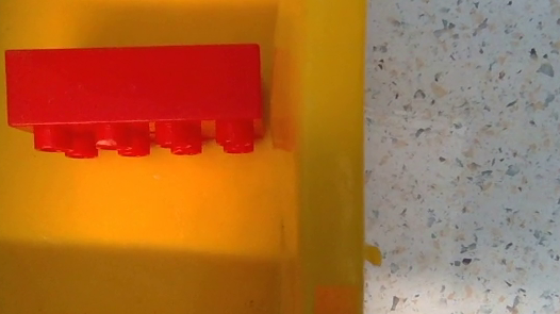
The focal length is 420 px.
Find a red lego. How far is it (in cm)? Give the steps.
Pixel: (86, 100)
Edge pixels: (7, 104), (261, 98)
Size in the image = sqrt((261 - 7)^2 + (104 - 98)^2) = 254 px
Real size ≈ 6.6 cm
Distance = focal length * real size / size in the image = 420 * 6.6 / 254 = 10.9 cm
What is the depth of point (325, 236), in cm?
6.1
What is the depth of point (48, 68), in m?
0.109
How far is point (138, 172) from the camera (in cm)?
13.8
